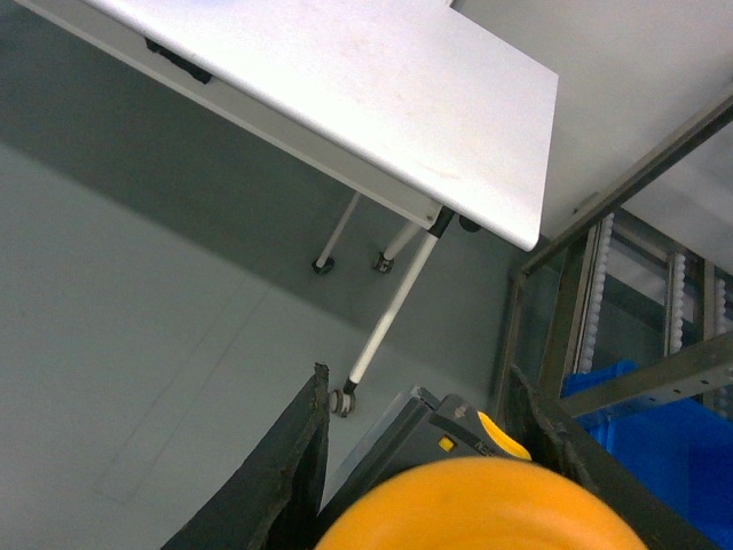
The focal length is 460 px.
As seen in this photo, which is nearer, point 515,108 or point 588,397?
point 515,108

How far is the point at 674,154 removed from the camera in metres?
1.089

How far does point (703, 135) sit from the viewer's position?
1.035 meters

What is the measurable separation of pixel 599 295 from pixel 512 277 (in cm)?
36.2

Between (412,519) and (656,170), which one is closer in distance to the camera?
(412,519)

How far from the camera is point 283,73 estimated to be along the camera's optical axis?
579 millimetres

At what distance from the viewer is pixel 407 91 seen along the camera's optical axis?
66.5 centimetres

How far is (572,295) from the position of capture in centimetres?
125.4

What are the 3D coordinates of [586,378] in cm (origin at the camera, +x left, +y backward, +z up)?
(-49.4, -105.0, -21.7)

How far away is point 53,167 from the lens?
3.864ft

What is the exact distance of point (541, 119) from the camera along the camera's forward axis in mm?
772

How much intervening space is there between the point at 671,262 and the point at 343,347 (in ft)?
3.608

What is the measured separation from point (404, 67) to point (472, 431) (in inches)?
27.79

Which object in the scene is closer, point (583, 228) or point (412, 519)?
point (412, 519)

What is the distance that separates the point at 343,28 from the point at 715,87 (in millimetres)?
999

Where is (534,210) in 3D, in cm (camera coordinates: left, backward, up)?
(-22.5, -63.6, 10.4)

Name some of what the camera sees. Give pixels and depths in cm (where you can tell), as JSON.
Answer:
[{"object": "blue box", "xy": [675, 448]}, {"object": "yellow button", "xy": [482, 510], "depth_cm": 6.2}]

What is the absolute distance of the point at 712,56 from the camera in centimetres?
107.4
